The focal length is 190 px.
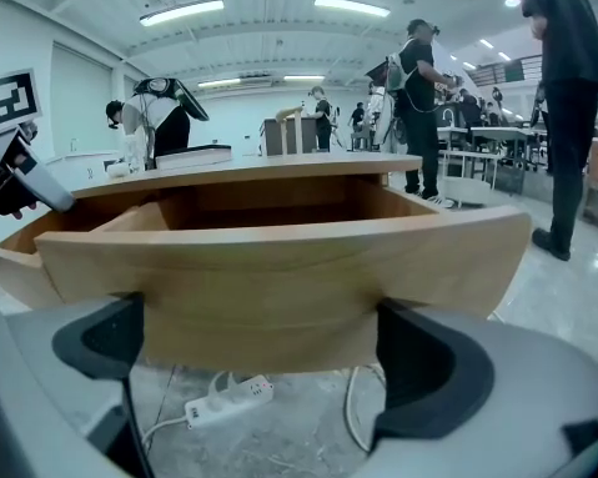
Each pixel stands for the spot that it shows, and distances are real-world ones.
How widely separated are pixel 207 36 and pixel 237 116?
2.30m

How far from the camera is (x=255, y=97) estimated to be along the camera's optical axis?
157.07 inches

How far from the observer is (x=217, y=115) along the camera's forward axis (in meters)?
3.96

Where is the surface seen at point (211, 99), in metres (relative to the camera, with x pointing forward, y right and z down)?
(3.736, -2.184, -3.646)

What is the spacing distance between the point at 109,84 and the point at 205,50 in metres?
2.09

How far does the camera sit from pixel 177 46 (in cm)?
177.5

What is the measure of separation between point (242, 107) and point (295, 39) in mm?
2260

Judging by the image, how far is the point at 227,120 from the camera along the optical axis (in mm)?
4062

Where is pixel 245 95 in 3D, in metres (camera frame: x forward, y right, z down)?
(3.909, -1.280, -3.734)

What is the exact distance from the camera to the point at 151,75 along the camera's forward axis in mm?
2257

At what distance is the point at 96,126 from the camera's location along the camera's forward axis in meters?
1.72

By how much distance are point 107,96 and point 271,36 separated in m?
3.40

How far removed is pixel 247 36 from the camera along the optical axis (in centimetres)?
207.8

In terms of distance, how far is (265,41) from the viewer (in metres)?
2.24

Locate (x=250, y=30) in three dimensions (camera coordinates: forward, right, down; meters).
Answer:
(1.919, -0.630, -3.427)

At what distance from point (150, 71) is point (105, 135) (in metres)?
1.66

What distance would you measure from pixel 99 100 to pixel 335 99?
18.265 ft

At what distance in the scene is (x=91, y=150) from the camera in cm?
171.9
